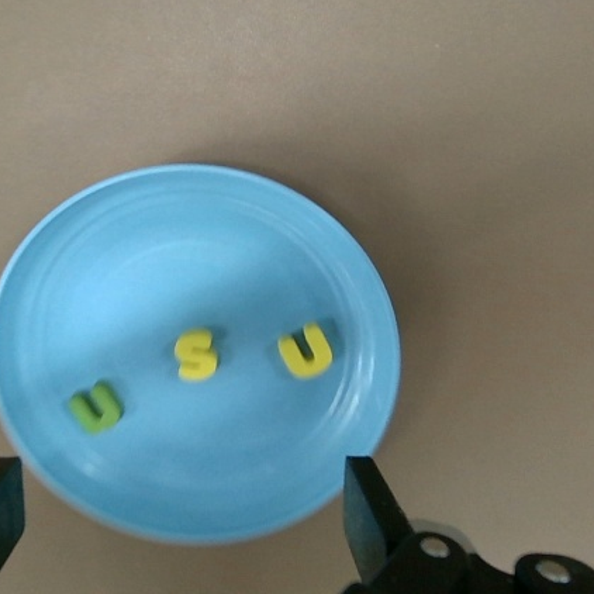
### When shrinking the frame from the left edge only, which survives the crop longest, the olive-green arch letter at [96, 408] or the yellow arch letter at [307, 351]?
the yellow arch letter

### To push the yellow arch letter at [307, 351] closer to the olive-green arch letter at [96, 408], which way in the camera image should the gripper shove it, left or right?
left

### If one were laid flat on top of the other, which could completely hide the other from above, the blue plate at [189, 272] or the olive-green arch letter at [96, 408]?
the blue plate

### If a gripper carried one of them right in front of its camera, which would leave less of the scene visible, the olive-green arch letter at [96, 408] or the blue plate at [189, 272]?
the blue plate

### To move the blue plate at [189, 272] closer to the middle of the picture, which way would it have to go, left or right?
right

